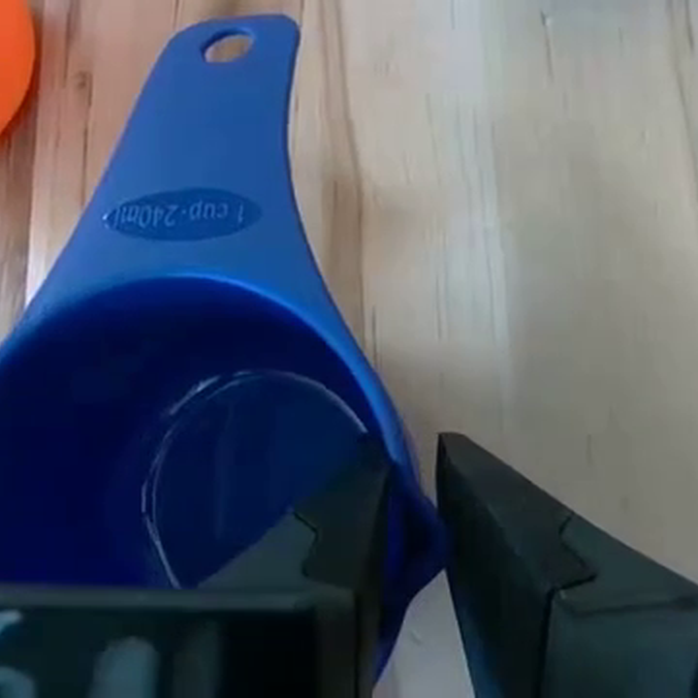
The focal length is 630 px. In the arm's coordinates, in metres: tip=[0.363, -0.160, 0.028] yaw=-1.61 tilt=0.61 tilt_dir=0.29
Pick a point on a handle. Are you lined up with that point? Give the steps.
Handle: pixel (202, 134)
Going straight down, the gripper lands at: (441, 472)
Gap right in the picture ≈ -0.039 m
Gap up in the picture ≈ 0.063 m
Picture right, in the arm's axes = (cos(yaw), sin(yaw)) = (cos(-1.61), sin(-1.61)) = (-0.039, -0.999)
Picture up, in the arm's axes = (-sin(yaw), cos(yaw)) = (0.999, -0.039)
Move = gap right × picture right + gap up × picture up = -0.039 × (-0.039, -0.999) + 0.063 × (0.999, -0.039) = (0.064, 0.037) m
New position = tip + move = (0.363, -0.160) + (0.064, 0.037) = (0.427, -0.123) m
Distance to move = √(0.064² + 0.037²) = 0.074 m
Lined up (within 0.02 m)? 0.074 ≥ 0.02, so no
